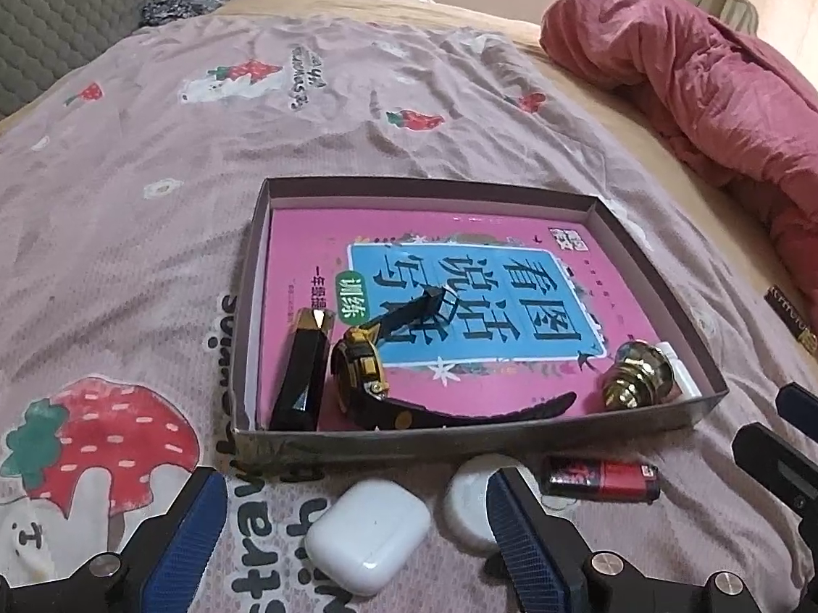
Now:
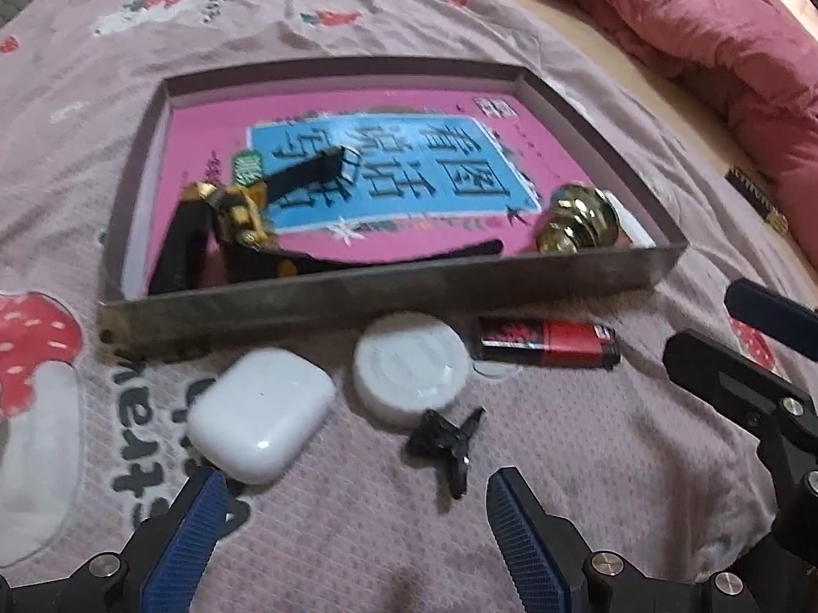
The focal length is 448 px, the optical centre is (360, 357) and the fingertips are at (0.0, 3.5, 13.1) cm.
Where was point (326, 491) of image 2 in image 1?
[419, 602]
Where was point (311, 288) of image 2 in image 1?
[423, 438]
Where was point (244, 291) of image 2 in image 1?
[368, 437]
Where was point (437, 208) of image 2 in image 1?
[521, 352]
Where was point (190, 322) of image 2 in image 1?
[312, 452]
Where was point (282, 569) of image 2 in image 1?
out of view
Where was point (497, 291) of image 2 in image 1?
[566, 437]
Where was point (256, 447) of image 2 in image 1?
[365, 566]
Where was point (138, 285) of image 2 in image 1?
[255, 403]
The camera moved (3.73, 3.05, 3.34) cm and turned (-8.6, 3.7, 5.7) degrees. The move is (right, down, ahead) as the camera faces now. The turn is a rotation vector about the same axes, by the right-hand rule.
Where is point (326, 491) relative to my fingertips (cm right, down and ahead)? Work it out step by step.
Match in image 1: (419, 602)
Lens distortion: too large to triangulate
Depth by eye ≈ 16.8 cm
Right of the camera ≈ -1.3 cm
Down from the camera ≈ 5.2 cm
From the fingertips = (right, down, depth) - fingertips = (-1.3, 5.2, 16.8) - (0.0, 3.5, 13.1) = (-1.3, 1.7, 3.7) cm
Between the fingers? no
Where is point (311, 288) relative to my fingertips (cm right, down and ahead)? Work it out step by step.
Match in image 1: (423, 438)
Lens distortion: small
Without the rotation = (423, 438) rotated by (8.6, -3.7, -5.7) degrees = (397, 365)
Shift in x = 397 - 311 = 86 px
Pixels from centre = 397 - 360 = 37 px
Depth = (focal length · move right - pixels from centre · move ahead) / shift = (448 · 3.73 - 37 · 3.34) / 86 = (1671.04 - 123.58) / 86 = 1547.46 / 86 = 18.0 cm
Right of the camera = (x - centre x) · depth / focal length = (311 - 360) · 18.0 / 448 = -2.0 cm
Down from the camera = (y - centre y) · depth / focal length = (288 - 357) · 18.0 / 448 = -2.8 cm
From the fingertips = (right, down, depth) - fingertips = (-2.0, -2.8, 18.0) - (0.0, 3.5, 13.1) = (-2.0, -6.3, 4.9) cm
Between the fingers? no
